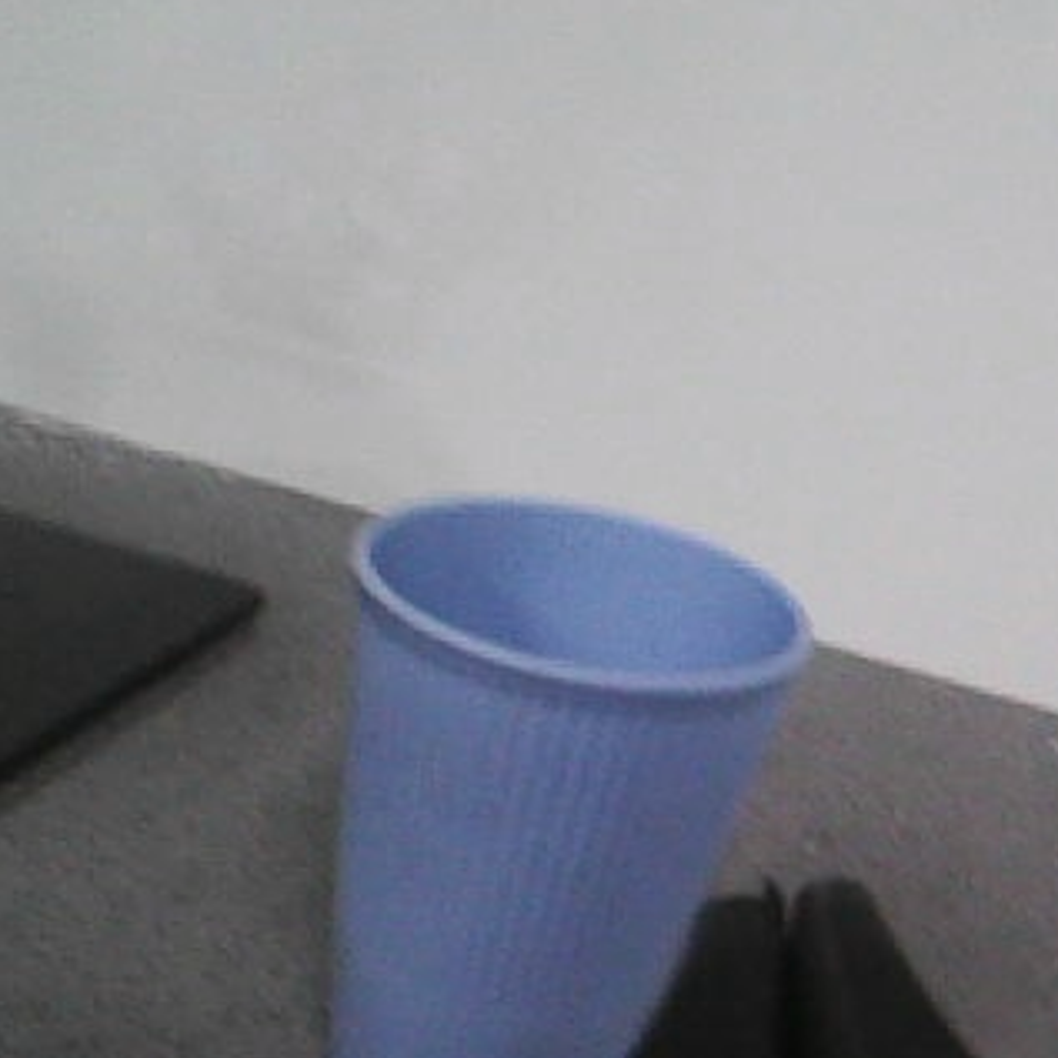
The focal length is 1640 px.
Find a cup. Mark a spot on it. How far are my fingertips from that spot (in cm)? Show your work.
Where the fingertips would meet: at (819, 1012), depth ≈ 11.7 cm
Cup: at (605, 682), depth ≈ 24.7 cm
Ahead = object depth − fingertip depth = 24.7 − 11.7 = 13.0 cm
Right of the fingertips ≈ -2.9 cm
Down from the fingertips ≈ -1.4 cm
Straight-line distance = √(ahead² + right² + down²) = √(13.0² + (-2.9)² + (-1.4)²) = 13.4 cm
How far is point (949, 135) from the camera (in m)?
0.521
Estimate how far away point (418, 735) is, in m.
0.257
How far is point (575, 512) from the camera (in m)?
0.327
